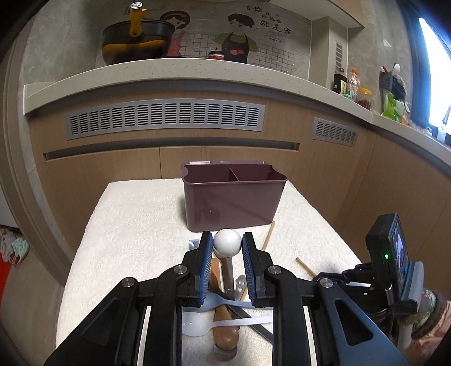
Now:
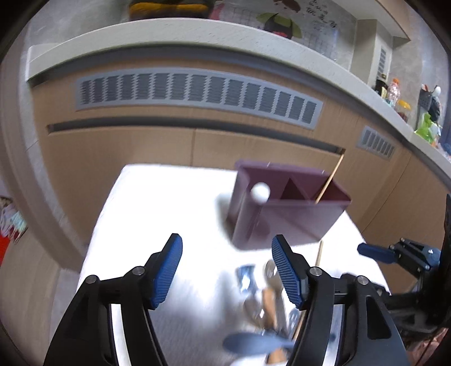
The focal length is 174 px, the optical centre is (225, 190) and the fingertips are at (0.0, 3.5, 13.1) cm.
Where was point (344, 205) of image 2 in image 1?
[282, 184]
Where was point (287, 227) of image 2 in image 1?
[236, 211]
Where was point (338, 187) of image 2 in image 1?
[275, 170]
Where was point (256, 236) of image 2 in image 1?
[208, 221]
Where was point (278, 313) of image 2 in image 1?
[224, 278]
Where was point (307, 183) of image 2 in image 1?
[246, 171]
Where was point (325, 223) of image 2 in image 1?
[270, 205]
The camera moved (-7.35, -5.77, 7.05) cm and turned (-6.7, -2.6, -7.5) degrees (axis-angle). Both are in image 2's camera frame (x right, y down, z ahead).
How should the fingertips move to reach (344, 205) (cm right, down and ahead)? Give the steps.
In image 1: (282, 184)
Lens distortion: too large to triangulate
Depth ≈ 22.1 cm
Right of the camera ≈ 18.2 cm
Down from the camera ≈ 2.4 cm
Offset = (right, down, depth) - fingertips = (18.2, 2.4, 22.1) - (0.0, 3.5, 13.1) = (18.2, -1.1, 9.0) cm
Between the fingers? no
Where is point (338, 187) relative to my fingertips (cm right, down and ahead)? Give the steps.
In image 1: (275, 170)
Lens distortion: too large to triangulate
Depth ≈ 25.7 cm
Right of the camera ≈ 19.5 cm
Down from the camera ≈ -0.5 cm
Offset = (right, down, depth) - fingertips = (19.5, -0.5, 25.7) - (0.0, 3.5, 13.1) = (19.5, -4.0, 12.6) cm
Between the fingers? no
